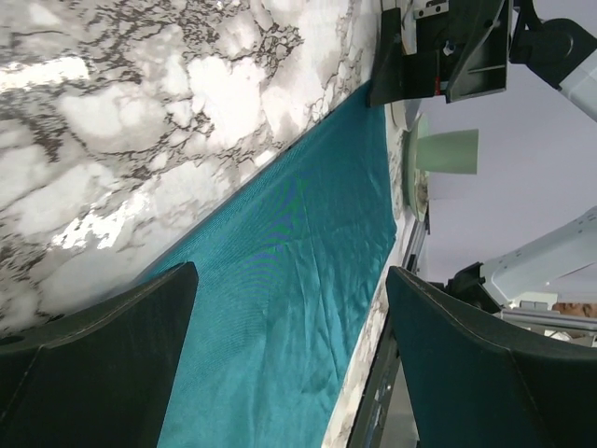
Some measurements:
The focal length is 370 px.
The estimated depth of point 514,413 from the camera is 6.1 cm.
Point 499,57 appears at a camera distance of 35.1 cm.
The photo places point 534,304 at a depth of 91.4 cm.
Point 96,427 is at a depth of 8.4 cm.
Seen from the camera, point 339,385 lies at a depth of 34.1 cm.
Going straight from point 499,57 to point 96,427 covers 41.7 cm.
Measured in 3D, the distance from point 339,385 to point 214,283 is 22.3 cm.
